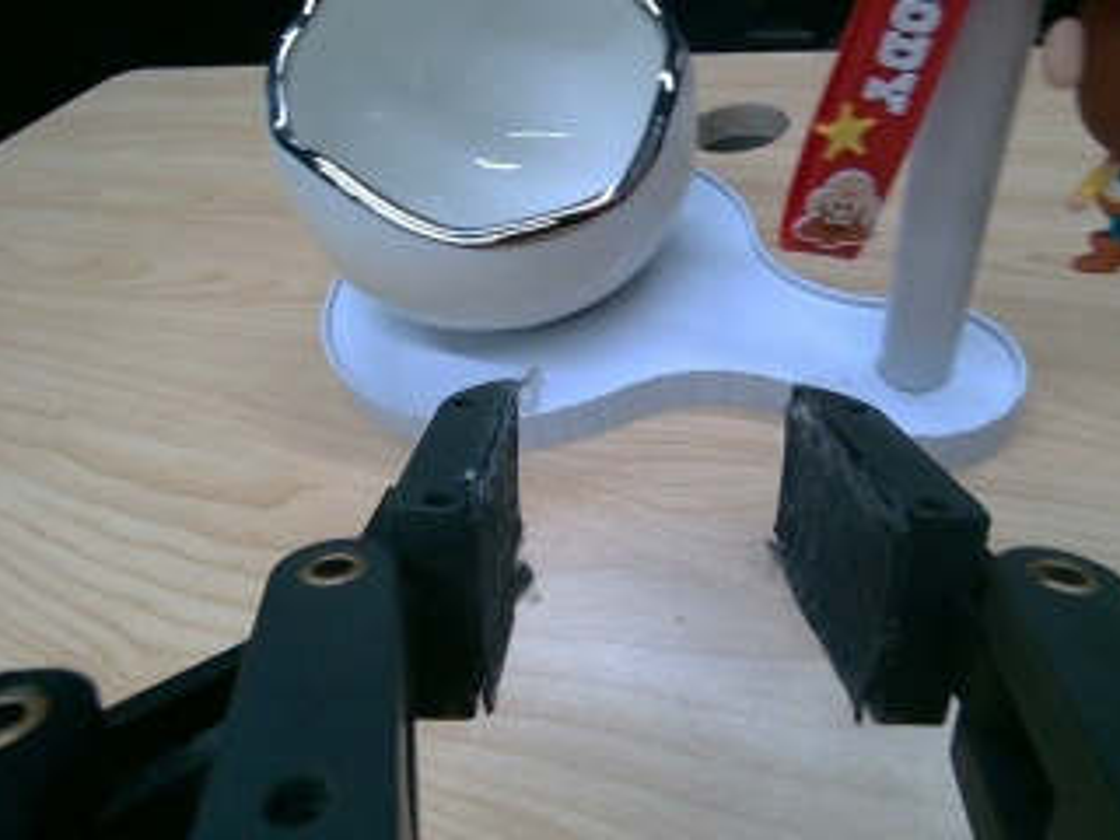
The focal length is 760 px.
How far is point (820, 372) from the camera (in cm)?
22.6
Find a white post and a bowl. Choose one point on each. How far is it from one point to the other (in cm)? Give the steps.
White post: pixel (971, 117), depth ≈ 15.5 cm
Bowl: pixel (484, 117), depth ≈ 28.7 cm
Gap in the image plane ≈ 12.9 cm
Depth gap = 28.7 - 15.5 = 13.2 cm
Total distance = √(gap in the image plane² + depth gap²) = √(12.9² + 13.2²) = 18.5 cm
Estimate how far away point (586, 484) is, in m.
0.229
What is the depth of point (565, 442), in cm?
24.1
